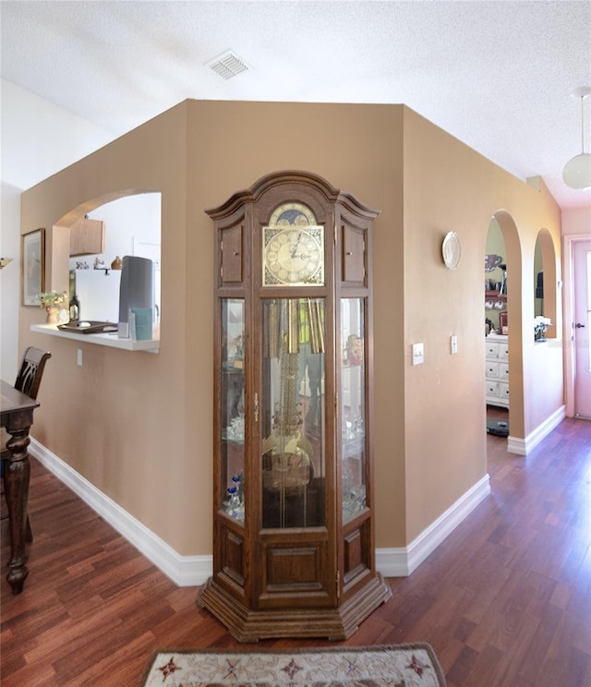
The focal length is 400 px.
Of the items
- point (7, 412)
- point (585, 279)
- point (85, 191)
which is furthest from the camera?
point (585, 279)

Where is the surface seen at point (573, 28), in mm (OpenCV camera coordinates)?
(1531, -1734, 2217)

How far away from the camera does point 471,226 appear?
2.74 meters

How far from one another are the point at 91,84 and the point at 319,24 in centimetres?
219

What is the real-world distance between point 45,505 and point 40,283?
1.92 metres

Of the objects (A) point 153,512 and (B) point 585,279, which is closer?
(A) point 153,512

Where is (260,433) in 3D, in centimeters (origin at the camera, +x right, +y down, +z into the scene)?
(-15, 39, 175)

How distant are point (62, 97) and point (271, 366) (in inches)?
147

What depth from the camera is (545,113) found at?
304 centimetres

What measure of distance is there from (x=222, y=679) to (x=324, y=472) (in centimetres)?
85

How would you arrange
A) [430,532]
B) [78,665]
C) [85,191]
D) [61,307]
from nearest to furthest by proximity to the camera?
[78,665] → [430,532] → [85,191] → [61,307]

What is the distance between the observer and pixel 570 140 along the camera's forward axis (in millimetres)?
3439

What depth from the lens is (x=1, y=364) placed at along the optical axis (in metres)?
3.87

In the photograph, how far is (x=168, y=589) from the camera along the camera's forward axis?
2.03 m

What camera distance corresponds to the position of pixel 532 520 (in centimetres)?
270

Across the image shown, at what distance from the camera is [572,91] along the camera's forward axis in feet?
9.09

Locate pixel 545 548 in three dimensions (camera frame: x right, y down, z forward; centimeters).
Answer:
(148, 121, 238)

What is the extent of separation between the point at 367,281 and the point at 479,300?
1405mm

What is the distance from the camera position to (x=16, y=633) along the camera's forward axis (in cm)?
175

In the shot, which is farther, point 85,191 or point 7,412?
point 85,191

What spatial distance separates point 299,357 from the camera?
1.80 metres

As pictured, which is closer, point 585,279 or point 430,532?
point 430,532

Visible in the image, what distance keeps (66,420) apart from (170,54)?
2.83 m
